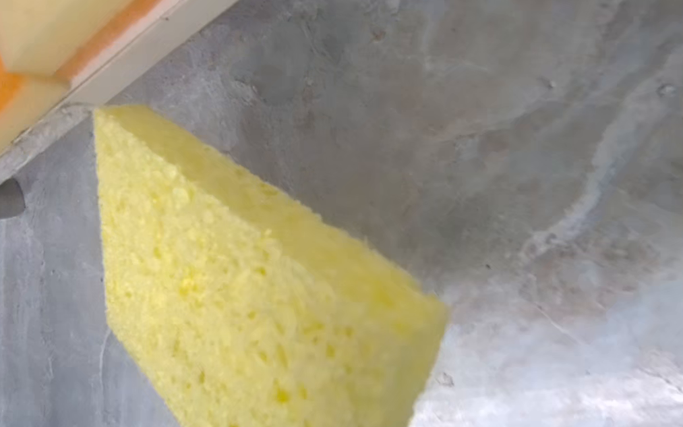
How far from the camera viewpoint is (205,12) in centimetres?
14.8

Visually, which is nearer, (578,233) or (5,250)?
(578,233)

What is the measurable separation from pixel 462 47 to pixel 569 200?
65 mm

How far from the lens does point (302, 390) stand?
0.091 metres

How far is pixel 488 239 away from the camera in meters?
0.171

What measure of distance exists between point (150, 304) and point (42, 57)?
79 mm

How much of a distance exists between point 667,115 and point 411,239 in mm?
95

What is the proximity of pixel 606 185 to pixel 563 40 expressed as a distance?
4.9 cm

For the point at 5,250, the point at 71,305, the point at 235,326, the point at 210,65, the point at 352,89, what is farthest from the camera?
the point at 5,250

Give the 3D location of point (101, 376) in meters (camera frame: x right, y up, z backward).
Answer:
(-0.141, -0.090, -0.268)

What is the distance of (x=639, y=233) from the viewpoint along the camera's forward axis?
15.0 cm

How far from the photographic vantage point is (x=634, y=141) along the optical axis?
150 mm

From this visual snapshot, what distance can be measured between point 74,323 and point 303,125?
0.620 feet

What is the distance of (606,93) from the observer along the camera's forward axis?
0.152 metres

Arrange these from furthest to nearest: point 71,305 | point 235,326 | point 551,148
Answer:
point 71,305 → point 551,148 → point 235,326

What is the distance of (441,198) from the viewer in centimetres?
17.7

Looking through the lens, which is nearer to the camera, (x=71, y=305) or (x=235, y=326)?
(x=235, y=326)

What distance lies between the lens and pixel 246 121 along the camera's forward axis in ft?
0.693

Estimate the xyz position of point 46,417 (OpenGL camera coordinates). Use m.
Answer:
(-0.191, -0.124, -0.294)

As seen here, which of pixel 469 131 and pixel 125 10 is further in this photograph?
pixel 469 131

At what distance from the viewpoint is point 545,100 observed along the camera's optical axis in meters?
0.160

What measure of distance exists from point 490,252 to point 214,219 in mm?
108

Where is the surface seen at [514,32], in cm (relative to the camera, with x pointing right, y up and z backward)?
(6.2, 6.0, -16.3)
